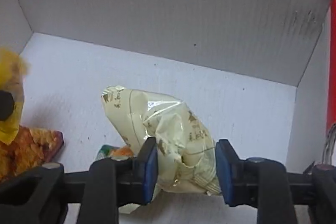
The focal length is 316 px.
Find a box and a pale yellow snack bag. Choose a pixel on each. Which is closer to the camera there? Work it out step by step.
Box: pixel (153, 4), depth ~ 23.7 cm
Pale yellow snack bag: pixel (161, 118), depth ~ 14.3 cm
Depths: 14.3 < 23.7
Answer: pale yellow snack bag
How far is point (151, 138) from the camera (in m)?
0.134
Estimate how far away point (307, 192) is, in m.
0.086
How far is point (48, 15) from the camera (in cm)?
27.9
